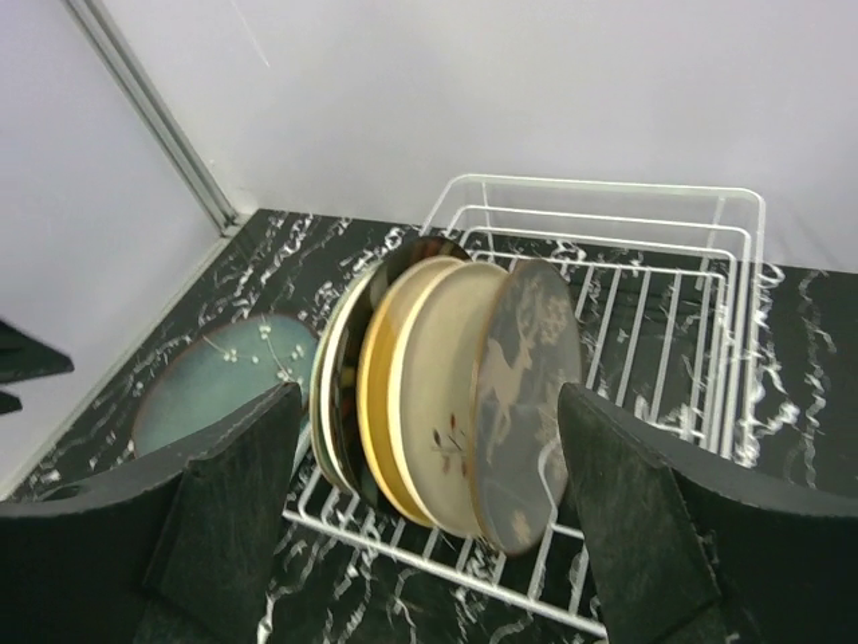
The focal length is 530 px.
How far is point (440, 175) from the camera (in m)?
0.648
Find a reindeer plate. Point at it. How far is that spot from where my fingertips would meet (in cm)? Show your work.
Where the fingertips would meet: pixel (428, 396), depth ≈ 14.9 cm
Reindeer plate: pixel (531, 341), depth ≈ 40.4 cm
Ahead = object depth − fingertip depth = 40.4 − 14.9 = 25.5 cm
Right of the fingertips ≈ 7.6 cm
Down from the fingertips ≈ -0.9 cm
Distance = √(ahead² + right² + down²) = √(25.5² + 7.6² + (-0.9)²) = 26.6 cm
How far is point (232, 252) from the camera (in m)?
0.792
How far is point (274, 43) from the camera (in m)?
0.587
